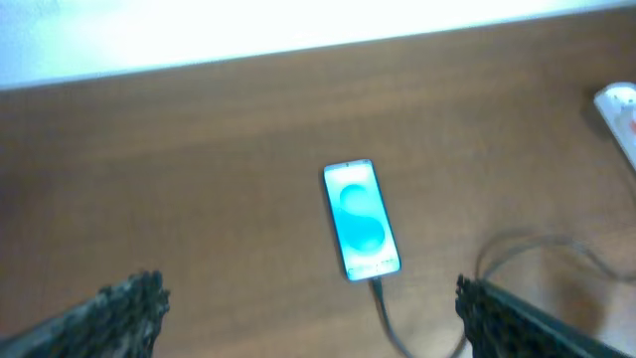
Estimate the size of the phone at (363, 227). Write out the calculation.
True span ≈ 16.5 cm
Endpoints: (348, 162), (375, 276)
Span in pixels = √((375 - 348)² + (276 - 162)²) = 117 px
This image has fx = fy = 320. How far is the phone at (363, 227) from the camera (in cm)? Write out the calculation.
Depth = focal length · true span / span in pixels = 320 · 16.5 / 117 = 45.1 cm
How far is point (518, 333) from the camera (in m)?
0.07
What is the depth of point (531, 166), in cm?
50.7
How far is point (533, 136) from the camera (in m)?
0.53
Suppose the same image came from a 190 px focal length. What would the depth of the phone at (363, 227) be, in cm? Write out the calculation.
Depth = focal length · true span / span in pixels = 190 · 16.5 / 117 = 26.8 cm
